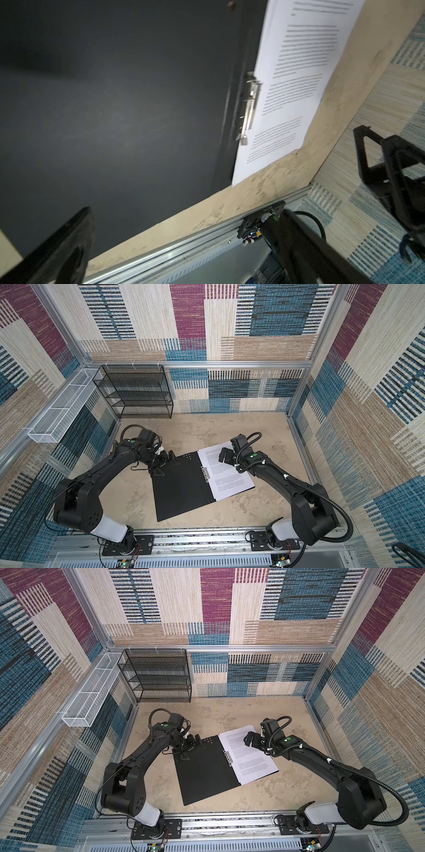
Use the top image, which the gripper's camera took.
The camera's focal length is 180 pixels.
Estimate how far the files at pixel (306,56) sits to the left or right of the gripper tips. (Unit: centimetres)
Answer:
I'd say 17.7 centimetres to the right.
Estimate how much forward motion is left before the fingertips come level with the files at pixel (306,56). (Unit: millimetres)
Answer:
Approx. 222 millimetres.
